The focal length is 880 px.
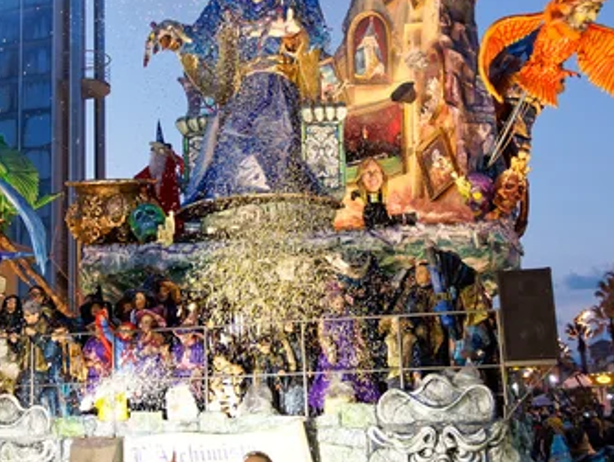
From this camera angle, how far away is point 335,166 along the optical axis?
16078 millimetres

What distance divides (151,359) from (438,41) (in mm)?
16602

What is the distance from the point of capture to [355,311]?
12948mm

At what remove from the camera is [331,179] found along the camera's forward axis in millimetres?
16136

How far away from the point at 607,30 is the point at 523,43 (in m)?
6.76

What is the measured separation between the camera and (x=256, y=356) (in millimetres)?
12438

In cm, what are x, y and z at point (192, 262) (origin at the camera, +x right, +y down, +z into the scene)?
(-193, 52, 1470)

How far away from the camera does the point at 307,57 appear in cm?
1552

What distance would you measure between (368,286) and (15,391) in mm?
5459

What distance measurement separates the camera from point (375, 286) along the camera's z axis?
13.6 meters

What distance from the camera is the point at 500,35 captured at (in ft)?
66.8

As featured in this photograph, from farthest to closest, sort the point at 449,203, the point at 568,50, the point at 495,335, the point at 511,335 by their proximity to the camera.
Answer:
the point at 449,203 → the point at 568,50 → the point at 495,335 → the point at 511,335

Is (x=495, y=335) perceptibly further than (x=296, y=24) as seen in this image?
No

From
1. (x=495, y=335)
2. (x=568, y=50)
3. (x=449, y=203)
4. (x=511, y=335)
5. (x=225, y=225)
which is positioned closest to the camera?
(x=511, y=335)

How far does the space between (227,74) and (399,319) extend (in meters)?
6.60

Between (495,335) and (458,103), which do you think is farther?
(458,103)

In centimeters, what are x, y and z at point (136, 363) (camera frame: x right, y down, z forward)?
(-221, 172, 1132)

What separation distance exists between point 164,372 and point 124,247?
448 cm

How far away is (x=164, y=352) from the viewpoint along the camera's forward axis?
11.4m

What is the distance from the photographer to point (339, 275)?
572 inches

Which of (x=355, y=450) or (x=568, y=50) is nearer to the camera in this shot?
(x=355, y=450)

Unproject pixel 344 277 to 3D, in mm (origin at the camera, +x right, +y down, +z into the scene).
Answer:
(616, 759, 14626)

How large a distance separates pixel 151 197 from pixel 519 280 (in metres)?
8.85
